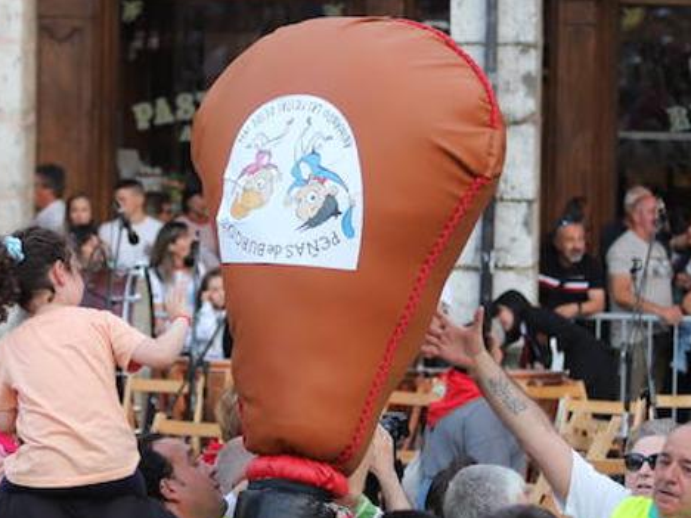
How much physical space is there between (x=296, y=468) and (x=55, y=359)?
5.47ft

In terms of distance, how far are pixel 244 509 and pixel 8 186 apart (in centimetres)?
1522

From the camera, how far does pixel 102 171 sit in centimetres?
3431

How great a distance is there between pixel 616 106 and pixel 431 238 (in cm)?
2045

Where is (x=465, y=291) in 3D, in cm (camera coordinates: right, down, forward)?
(69, 19, 2846)

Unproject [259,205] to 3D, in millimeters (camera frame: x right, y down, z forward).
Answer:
(-243, -150, 13884)

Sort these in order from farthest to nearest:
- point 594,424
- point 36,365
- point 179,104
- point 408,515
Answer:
point 179,104
point 594,424
point 36,365
point 408,515

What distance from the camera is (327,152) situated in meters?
13.8

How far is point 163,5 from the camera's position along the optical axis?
114 ft

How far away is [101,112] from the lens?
3427cm

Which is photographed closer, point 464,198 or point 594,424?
point 464,198

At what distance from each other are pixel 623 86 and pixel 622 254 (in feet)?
16.5

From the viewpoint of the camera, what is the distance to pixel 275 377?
13.8 m

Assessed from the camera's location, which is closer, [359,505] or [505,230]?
[359,505]

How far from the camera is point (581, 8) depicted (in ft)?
111

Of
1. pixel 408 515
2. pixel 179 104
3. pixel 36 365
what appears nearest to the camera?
pixel 408 515

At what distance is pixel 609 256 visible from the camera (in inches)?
1171

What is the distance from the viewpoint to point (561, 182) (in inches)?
1349

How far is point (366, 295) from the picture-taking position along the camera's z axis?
543 inches

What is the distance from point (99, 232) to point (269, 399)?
57.3 ft

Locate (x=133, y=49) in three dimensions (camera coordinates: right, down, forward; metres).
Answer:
(-1.48, -1.47, 34.56)

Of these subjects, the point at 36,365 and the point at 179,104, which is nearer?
the point at 36,365

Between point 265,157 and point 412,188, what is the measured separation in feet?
1.55
